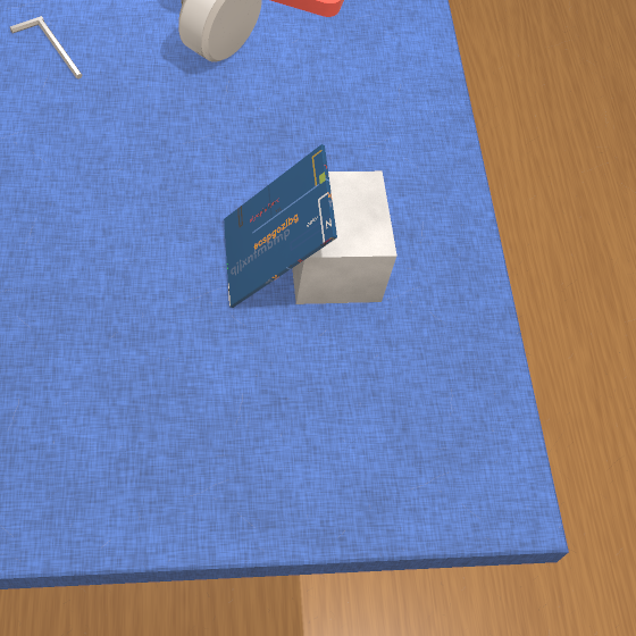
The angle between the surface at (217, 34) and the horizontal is 90 deg.
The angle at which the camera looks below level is 58 deg.
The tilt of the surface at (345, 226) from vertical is 90 deg.
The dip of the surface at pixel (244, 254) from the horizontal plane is 53 deg.
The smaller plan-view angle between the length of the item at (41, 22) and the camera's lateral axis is 56 deg.
